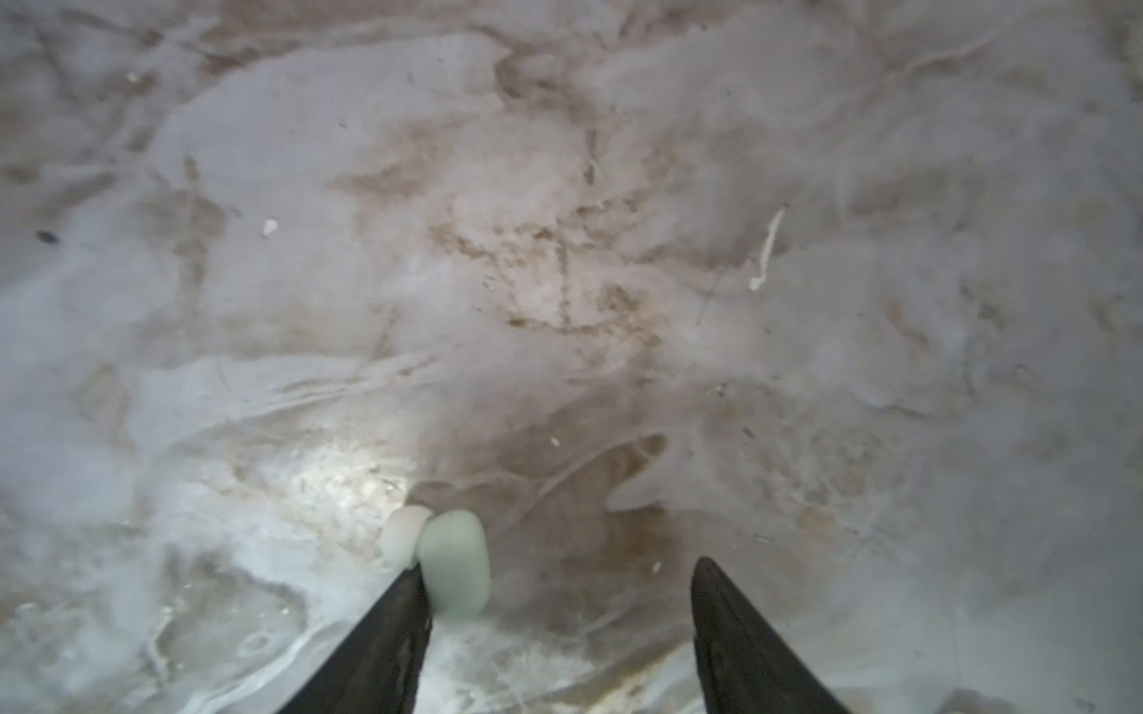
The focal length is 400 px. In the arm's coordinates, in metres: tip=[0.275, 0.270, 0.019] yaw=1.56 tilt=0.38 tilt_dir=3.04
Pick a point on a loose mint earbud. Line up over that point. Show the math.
Loose mint earbud: at (454, 563)
Where the gripper would land: (558, 568)
Gap right in the image ≈ -0.024 m
Gap up in the image ≈ 0.006 m
Image right, in the arm's axes = (cos(yaw), sin(yaw)) = (cos(1.56), sin(1.56)) = (0.011, 1.000)
Image up, in the arm's axes = (-sin(yaw), cos(yaw)) = (-1.000, 0.011)
Move = gap right * image right + gap up * image up = -0.024 * (0.011, 1.000) + 0.006 * (-1.000, 0.011) = (-0.006, -0.024) m
New position = tip + move = (0.275, 0.270) + (-0.006, -0.024) = (0.269, 0.246) m
Distance to move = sqrt((-0.006)^2 + (-0.024)^2) = 0.025 m
Lined up before moving (within 0.02 m)? 0.025 >= 0.02, so no
